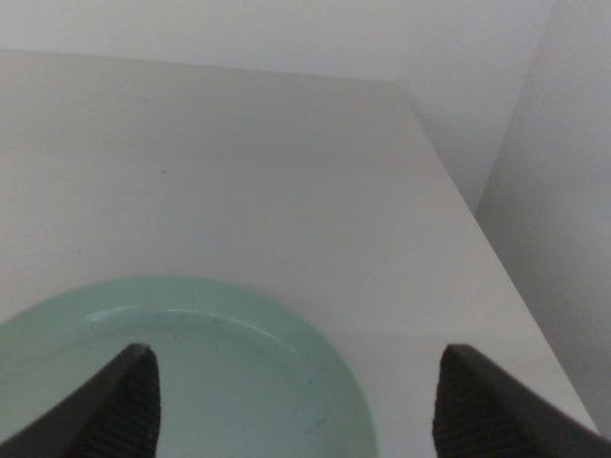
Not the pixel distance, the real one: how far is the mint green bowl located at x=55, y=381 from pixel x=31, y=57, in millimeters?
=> 411
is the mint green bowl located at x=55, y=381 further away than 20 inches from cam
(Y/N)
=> N.
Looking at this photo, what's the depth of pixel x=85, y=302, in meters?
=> 0.286
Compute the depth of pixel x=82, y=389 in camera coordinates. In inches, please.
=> 3.6
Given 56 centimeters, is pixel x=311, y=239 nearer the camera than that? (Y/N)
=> Y.
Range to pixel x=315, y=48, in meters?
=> 0.612
